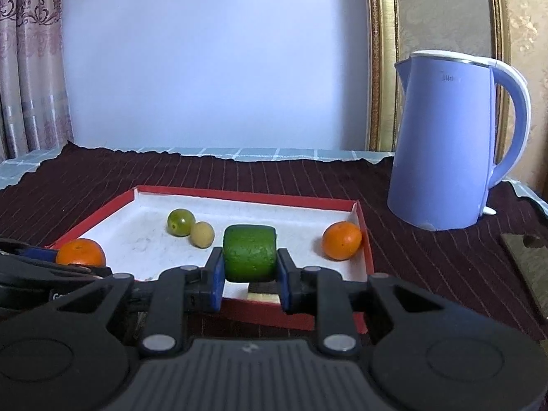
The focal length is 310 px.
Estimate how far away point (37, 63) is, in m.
1.009
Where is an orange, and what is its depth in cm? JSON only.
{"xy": [341, 240], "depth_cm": 29.6}
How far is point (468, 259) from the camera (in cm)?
28.0
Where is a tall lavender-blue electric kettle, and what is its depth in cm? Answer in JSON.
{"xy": [445, 171], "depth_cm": 33.0}
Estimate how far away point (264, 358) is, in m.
0.053
